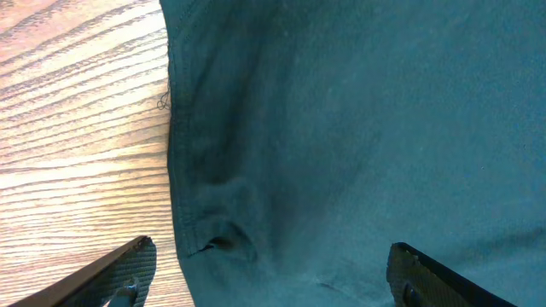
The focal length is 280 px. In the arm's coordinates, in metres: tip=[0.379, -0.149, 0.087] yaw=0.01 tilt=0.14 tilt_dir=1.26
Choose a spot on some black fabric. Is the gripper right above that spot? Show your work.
Black fabric: at (357, 140)
Where the gripper would land: (266, 159)
Offset right in the image ≈ 0.059 m
Offset up in the image ≈ 0.013 m
Image right, in the arm's axes = (cos(yaw), sin(yaw)) = (cos(0.01), sin(0.01)) = (1.000, 0.010)
Image up, in the arm's axes = (-sin(yaw), cos(yaw)) = (-0.010, 1.000)
Move = offset right · image right + offset up · image up = 0.059 · (1.000, 0.010) + 0.013 · (-0.010, 1.000) = (0.059, 0.014) m
Target = tip + move = (0.379, -0.149) + (0.059, 0.014) = (0.438, -0.135) m
Distance to move = √(0.059² + 0.014²) = 0.061 m
Lined up (within 0.02 m)? 0.061 ≥ 0.02, so no
